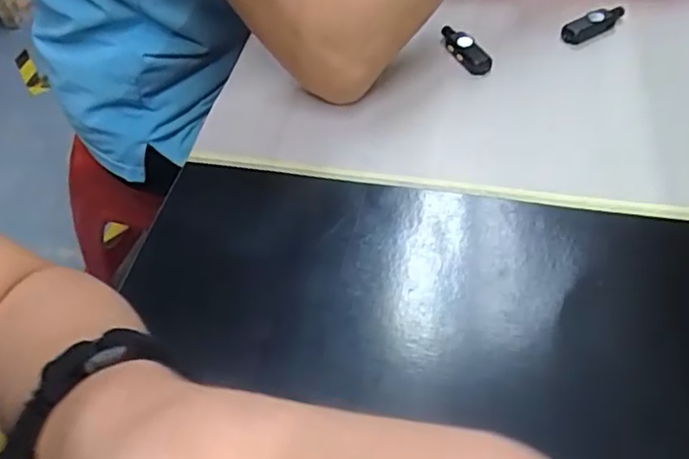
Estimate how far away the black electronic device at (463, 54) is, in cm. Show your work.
Endpoints: (444, 26), (487, 73)
True size ≈ 5.0 cm
Size in the image = √((487 − 444)² + (73 − 26)²) = 64 px
Focal length ≈ 620 px
Distance = focal length × true size ÷ size in the image = 620 × 5.0 ÷ 64 = 48.4 cm
